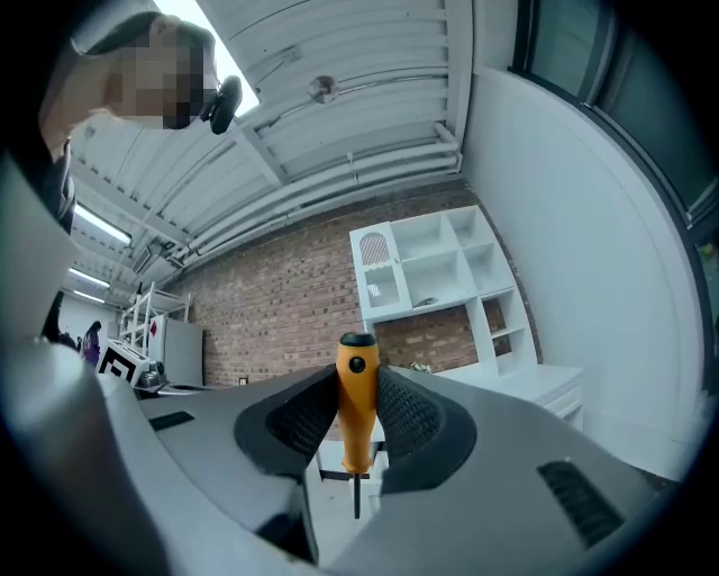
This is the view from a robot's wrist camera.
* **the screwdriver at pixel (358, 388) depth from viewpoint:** 9.9 centimetres
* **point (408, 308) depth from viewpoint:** 96.1 centimetres
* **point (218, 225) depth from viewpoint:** 160.0 centimetres
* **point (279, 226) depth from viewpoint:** 191.4 centimetres
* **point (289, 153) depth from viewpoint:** 142.2 centimetres
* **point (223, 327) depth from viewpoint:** 165.2 centimetres
